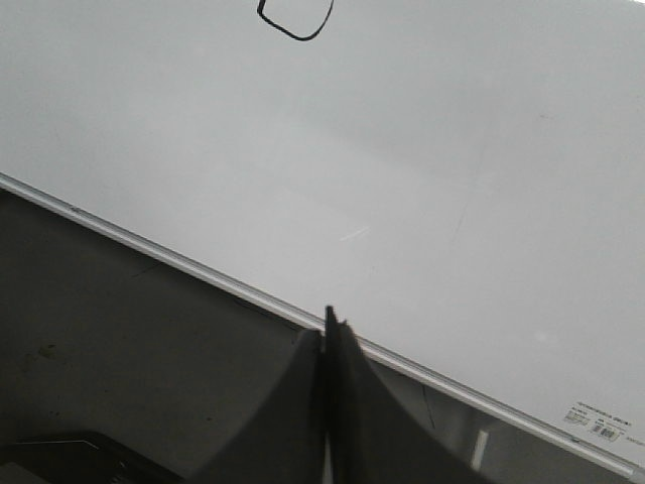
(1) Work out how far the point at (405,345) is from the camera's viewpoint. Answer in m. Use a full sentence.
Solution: The point at (405,345) is at a depth of 0.461 m.
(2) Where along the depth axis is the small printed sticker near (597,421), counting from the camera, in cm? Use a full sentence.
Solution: In this image, the depth of the small printed sticker near (597,421) is roughly 43.0 cm.
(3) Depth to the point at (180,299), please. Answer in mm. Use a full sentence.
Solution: From the viewpoint of this photo, the point at (180,299) is 1213 mm away.
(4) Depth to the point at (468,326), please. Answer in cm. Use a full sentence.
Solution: Seen from the camera, the point at (468,326) lies at a depth of 43.0 cm.
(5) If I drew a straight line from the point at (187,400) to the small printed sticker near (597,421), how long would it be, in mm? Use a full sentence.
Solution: distance from the point at (187,400) to the small printed sticker near (597,421) is roughly 894 mm
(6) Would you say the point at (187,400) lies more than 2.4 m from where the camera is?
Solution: nope
